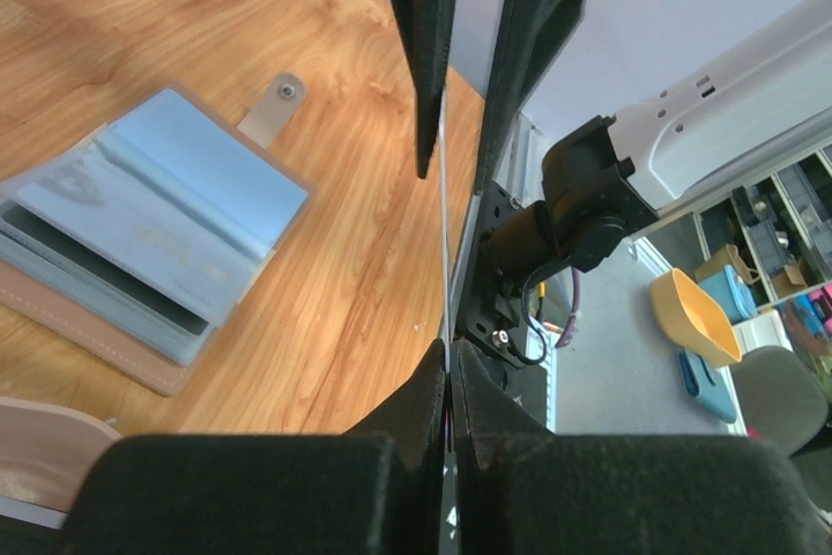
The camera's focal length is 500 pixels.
How far does the arm still need to advance before the fingertips are even with the white credit card located at (x=80, y=193), in cm? Leave out the unit.
7.9
Could you work out how far sideways the hand needs to shift to line up with the white credit card located at (x=80, y=193), in cm? Leave out the unit. Use signs: + is right.
-16.0
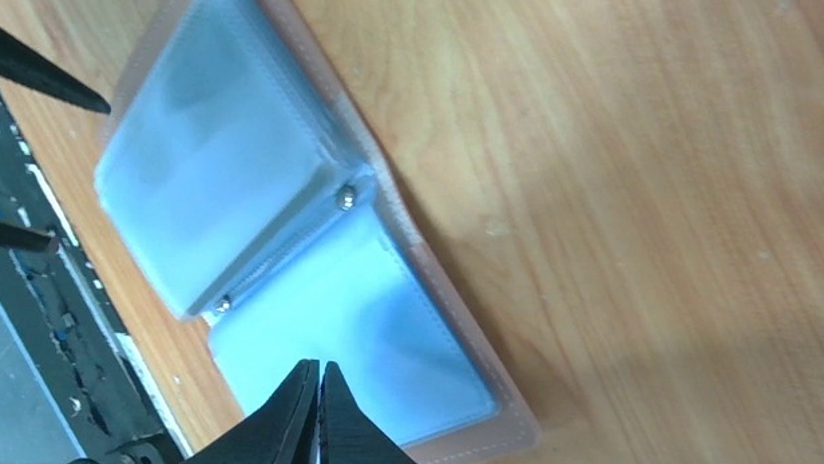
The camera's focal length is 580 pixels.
How far does the arm still need to advance before the fingertips are even with the card holder located at (x=252, y=202), in cm? Leave out the unit.
4.4
Could you work out how far sideways the hand needs to shift to line up with the card holder located at (x=252, y=202), in cm? Leave out the unit. Positive means right.
-1.9
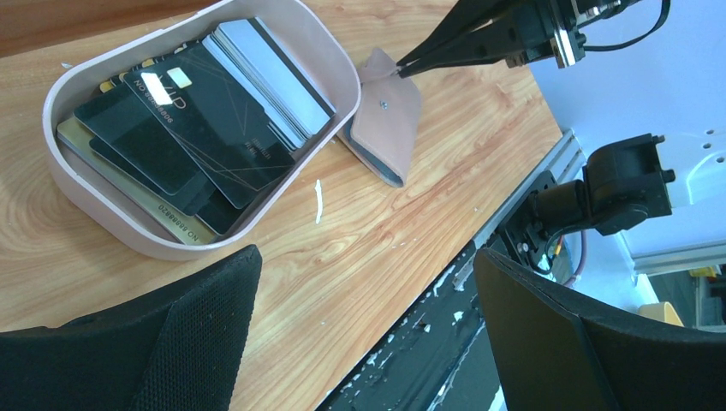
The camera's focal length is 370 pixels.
How far does the arm still need to advance before the fingertips are even with the white scrap located at (x=318, y=188), in cm? Leave out the unit.
10.6
Could you work out how far sideways the hand needs to shift to line up with the black VIP card located at (x=193, y=94), in cm? Leave out the unit. Positive means right.
-9.7
